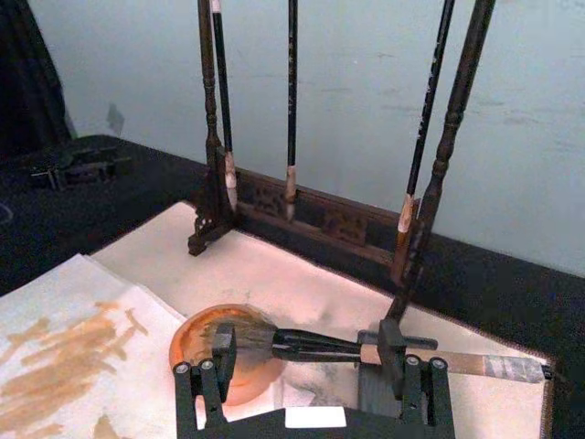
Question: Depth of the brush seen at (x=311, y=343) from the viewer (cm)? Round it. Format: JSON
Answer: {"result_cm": 26}

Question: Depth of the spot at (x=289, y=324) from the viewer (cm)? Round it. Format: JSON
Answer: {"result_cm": 37}

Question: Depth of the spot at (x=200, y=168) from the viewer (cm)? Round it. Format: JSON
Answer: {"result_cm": 69}

